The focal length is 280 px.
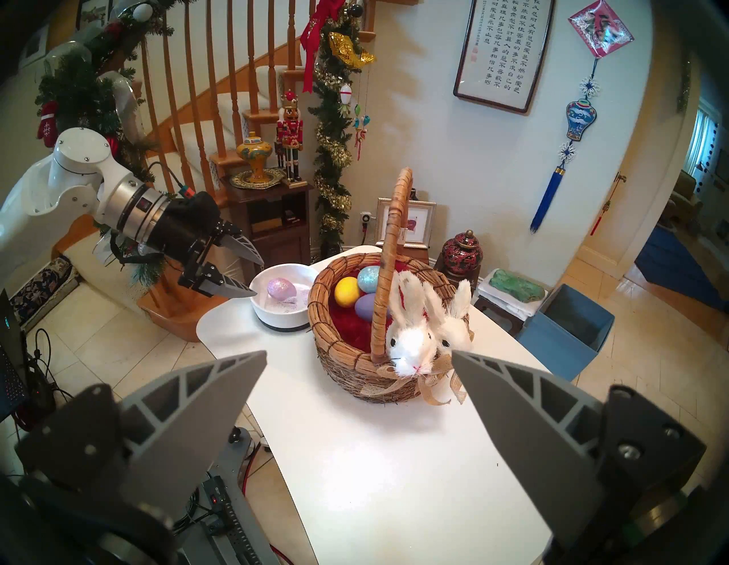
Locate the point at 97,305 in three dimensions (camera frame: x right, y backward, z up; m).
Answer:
(-1.654, -1.496, -0.158)

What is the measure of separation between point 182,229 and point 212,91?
1135 millimetres

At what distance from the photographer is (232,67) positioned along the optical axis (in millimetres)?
1075

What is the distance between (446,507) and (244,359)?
13.64 inches

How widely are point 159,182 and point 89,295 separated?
3.661 ft

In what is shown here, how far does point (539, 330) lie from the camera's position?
125.0 cm

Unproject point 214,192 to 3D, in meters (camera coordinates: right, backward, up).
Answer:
(-0.730, -1.332, 0.439)

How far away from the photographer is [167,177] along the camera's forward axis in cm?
113.6

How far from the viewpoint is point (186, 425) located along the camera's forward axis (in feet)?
0.21

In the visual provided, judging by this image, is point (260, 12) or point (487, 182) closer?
point (260, 12)

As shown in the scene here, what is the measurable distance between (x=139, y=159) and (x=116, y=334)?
115.2 centimetres

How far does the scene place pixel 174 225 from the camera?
345 mm

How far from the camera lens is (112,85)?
0.55 meters

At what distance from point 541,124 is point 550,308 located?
97.5 centimetres

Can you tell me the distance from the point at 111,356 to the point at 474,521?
1737 mm

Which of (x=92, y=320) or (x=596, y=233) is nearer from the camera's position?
(x=92, y=320)

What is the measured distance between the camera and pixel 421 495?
0.995 feet

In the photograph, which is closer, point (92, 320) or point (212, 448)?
point (212, 448)

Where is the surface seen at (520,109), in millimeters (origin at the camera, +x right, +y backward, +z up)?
(734, -1124, 777)

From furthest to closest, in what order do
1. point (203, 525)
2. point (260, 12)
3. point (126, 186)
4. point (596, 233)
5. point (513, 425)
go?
point (596, 233)
point (260, 12)
point (203, 525)
point (126, 186)
point (513, 425)

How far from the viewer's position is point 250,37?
3.384 feet

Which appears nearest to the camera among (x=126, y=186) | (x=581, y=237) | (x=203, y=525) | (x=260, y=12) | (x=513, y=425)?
(x=513, y=425)

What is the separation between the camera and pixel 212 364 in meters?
0.08
